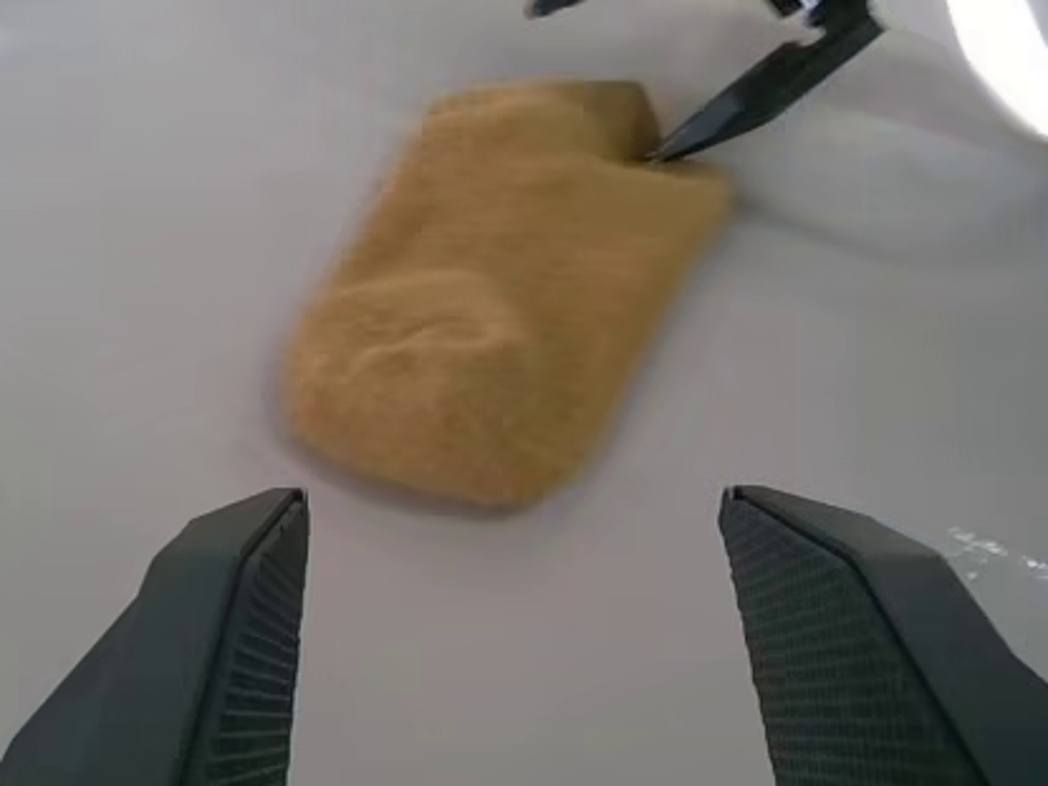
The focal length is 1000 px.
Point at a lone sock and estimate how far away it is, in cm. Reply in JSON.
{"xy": [498, 296], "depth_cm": 21.9}
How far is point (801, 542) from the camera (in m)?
0.09
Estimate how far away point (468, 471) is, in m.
0.19
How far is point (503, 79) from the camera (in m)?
0.31
